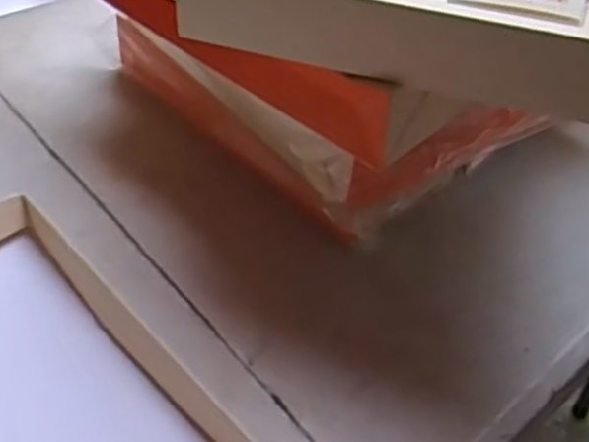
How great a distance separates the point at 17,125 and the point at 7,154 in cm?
4.4

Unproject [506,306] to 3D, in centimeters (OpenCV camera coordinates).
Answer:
(17.7, 6.9, 62.2)

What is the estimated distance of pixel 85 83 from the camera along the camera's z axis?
805mm

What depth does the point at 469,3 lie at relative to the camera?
46.0cm

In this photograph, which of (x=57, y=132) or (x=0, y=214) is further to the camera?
(x=57, y=132)

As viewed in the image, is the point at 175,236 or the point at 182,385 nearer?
the point at 182,385

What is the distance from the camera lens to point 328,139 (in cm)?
55.0

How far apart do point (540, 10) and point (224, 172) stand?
1.103 ft

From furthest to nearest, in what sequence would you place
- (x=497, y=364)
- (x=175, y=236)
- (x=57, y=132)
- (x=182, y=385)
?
(x=57, y=132)
(x=175, y=236)
(x=497, y=364)
(x=182, y=385)

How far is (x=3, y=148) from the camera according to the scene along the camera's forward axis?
28.15 inches

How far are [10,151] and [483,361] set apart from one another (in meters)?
0.470

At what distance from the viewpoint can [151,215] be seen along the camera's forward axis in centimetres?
65.9

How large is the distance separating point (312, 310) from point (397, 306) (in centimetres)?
6.6

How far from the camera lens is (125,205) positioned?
0.665 m

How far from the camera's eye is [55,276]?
0.601m

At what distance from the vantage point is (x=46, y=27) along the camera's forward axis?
87.4cm

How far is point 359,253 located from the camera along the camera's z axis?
2.005 feet

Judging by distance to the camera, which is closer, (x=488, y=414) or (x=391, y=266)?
(x=488, y=414)

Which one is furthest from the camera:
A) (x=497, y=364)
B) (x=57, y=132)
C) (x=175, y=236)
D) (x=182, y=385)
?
(x=57, y=132)

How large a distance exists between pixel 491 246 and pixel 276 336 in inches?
8.44

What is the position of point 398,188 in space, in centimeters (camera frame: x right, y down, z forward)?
(8.1, -2.6, 57.3)

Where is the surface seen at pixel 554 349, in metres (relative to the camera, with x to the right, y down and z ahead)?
(0.205, 0.099, 0.591)

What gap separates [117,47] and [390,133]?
1.401 ft
